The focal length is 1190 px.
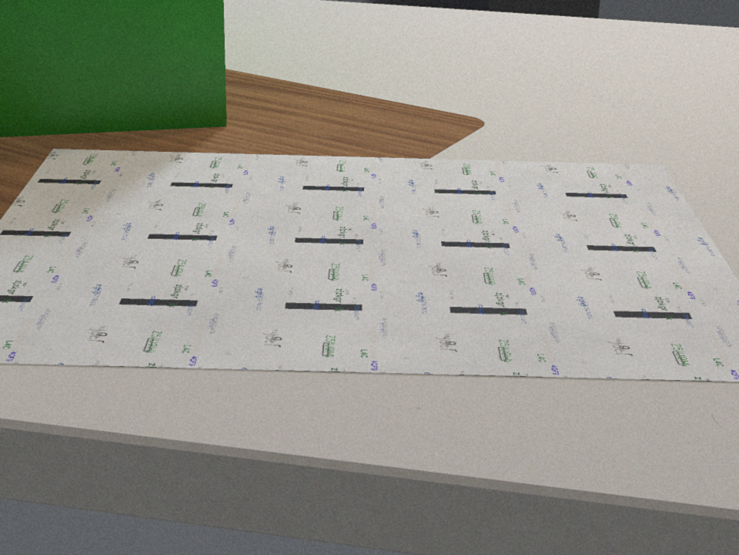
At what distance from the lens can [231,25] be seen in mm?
816

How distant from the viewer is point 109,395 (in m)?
0.37

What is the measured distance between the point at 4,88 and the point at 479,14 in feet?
1.31

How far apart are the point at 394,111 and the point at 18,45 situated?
19.9 centimetres

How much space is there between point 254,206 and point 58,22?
148 mm

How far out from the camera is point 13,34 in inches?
22.47

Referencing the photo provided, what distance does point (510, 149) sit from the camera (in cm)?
59.5

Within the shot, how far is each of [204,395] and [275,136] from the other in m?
0.26

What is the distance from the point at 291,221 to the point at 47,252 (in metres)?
0.10

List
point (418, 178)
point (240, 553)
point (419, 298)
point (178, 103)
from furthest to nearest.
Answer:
point (240, 553)
point (178, 103)
point (418, 178)
point (419, 298)

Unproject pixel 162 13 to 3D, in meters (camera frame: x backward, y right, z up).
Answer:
(-0.583, -0.102, 0.130)

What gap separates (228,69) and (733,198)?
317 millimetres

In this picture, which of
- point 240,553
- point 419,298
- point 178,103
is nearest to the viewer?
point 419,298

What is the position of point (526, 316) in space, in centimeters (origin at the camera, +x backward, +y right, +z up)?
(-42.7, 5.7, -1.4)

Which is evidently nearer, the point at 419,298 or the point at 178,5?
the point at 419,298

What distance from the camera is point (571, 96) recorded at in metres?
0.68

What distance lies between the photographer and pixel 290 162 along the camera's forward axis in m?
0.57

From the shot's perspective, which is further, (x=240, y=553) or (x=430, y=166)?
(x=240, y=553)

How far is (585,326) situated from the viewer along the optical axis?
1.382 ft

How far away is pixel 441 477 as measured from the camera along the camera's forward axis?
0.34 m

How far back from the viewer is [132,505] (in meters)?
0.36

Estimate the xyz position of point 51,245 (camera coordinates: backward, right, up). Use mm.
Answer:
(-472, -126, 13)
